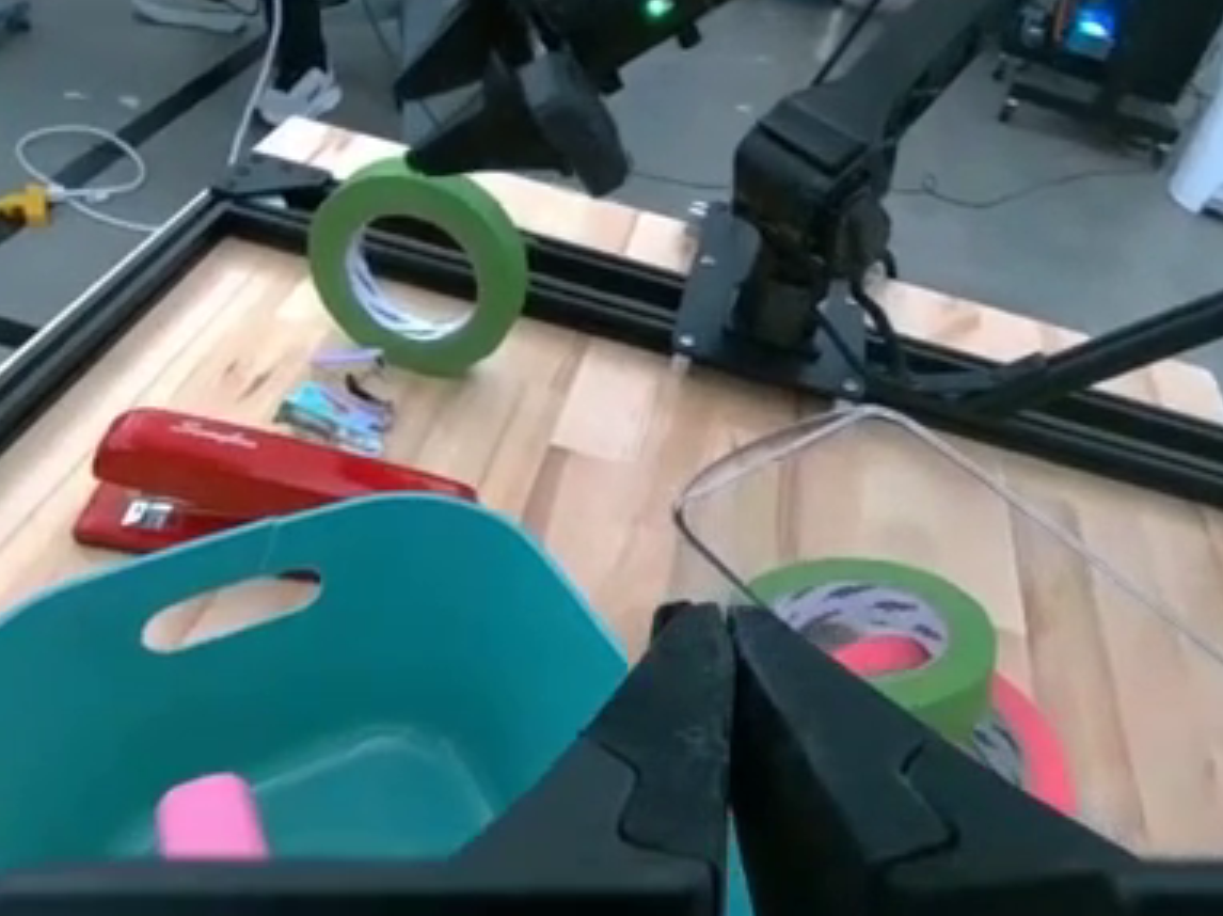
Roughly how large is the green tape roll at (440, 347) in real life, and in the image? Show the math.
Actual size ≈ 11.9 cm
Opposite edges: (340, 187), (499, 345)
Apparent size = √((499 − 340)² + (345 − 187)²) = 224 px
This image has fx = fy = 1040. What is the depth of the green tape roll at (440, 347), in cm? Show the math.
Distance = focal length × actual size ÷ apparent size = 1040 × 11.9 ÷ 224 = 55.2 cm
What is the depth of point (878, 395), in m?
0.669
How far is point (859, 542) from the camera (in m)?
0.584
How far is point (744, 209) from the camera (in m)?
0.623
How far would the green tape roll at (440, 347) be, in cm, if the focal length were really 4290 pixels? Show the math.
Distance = focal length × actual size ÷ apparent size = 4290 × 11.9 ÷ 224 = 227.9 cm
